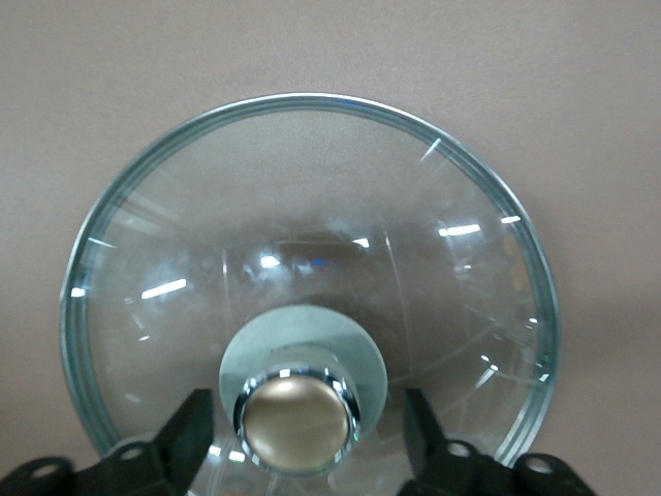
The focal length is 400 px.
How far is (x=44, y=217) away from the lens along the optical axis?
19.1 cm

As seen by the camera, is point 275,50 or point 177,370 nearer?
point 275,50

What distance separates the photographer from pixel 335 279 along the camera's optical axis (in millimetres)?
194

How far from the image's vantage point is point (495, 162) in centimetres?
18.4

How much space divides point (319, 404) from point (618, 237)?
16.1 centimetres

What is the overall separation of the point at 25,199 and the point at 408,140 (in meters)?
0.184

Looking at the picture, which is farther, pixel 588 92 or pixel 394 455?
pixel 394 455

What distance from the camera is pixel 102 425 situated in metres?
0.204

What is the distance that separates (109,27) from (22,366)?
0.172 metres

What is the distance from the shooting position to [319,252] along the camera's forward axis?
0.630 feet

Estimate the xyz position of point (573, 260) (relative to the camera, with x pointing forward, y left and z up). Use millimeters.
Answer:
(192, -116, -4)

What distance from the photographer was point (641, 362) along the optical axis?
199mm

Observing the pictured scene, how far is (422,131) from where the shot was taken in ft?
0.596

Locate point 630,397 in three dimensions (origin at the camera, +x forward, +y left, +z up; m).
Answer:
(0.202, -0.151, -0.074)

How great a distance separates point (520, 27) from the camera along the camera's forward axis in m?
0.175

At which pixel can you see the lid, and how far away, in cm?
[310,206], 18.8 cm

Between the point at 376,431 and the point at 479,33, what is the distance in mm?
197
